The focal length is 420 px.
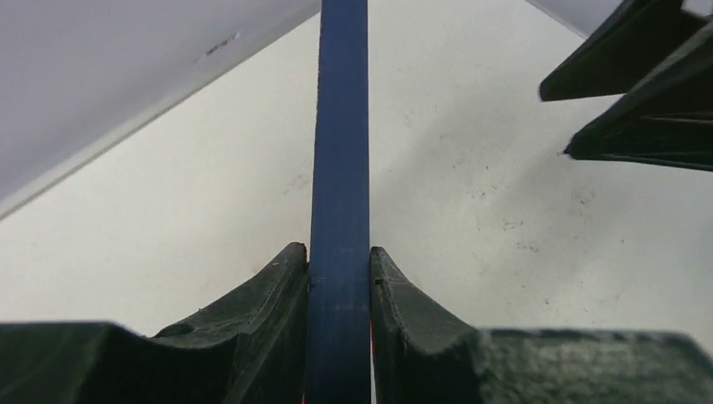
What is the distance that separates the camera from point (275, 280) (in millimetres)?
104

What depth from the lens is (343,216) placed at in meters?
0.132

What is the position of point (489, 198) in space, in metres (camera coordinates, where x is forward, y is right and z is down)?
(0.539, 0.173, -0.004)

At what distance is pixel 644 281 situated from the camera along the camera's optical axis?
0.503 meters

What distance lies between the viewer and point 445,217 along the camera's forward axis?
0.525 metres

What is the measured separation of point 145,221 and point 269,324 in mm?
481

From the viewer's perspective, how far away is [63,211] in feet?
1.641

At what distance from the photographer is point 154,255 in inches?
19.04

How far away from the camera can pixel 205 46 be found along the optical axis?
586 millimetres

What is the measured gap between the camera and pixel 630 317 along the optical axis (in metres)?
0.483

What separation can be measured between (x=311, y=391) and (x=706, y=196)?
0.661m

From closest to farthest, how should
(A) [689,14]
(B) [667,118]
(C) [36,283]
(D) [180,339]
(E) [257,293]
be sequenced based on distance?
(D) [180,339] → (E) [257,293] → (B) [667,118] → (A) [689,14] → (C) [36,283]

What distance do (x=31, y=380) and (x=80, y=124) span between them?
1.973 feet

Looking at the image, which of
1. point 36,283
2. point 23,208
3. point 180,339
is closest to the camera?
point 180,339

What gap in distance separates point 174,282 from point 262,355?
0.445 metres

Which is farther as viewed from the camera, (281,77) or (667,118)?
(281,77)

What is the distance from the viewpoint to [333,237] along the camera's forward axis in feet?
0.426

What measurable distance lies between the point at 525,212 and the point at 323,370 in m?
0.477

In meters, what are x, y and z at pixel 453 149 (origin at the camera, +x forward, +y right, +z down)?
(0.567, 0.132, -0.071)

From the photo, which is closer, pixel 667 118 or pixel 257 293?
pixel 257 293

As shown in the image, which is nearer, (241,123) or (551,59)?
(241,123)

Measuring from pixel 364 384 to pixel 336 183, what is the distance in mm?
61

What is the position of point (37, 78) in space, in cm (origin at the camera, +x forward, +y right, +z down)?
(44.6, -34.9, -13.5)
